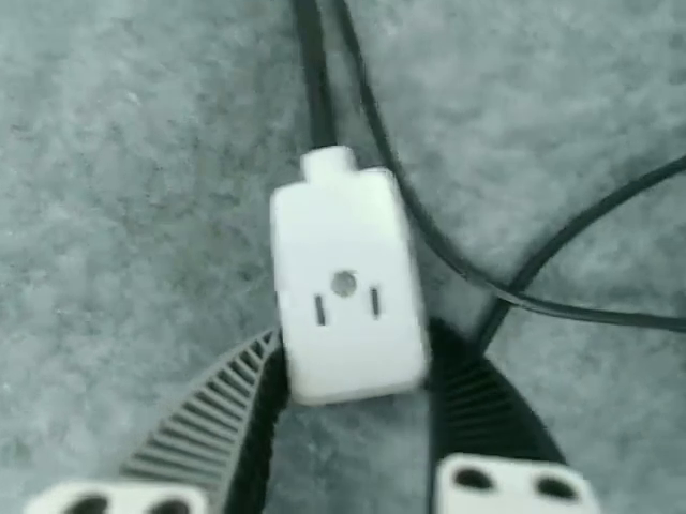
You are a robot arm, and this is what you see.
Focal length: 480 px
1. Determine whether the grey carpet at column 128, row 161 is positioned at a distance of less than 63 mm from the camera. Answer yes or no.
No.
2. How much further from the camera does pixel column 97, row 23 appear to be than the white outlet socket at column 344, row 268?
27 mm.
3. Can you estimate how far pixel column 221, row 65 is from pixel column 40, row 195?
58 mm.
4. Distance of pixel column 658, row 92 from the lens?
123 mm.
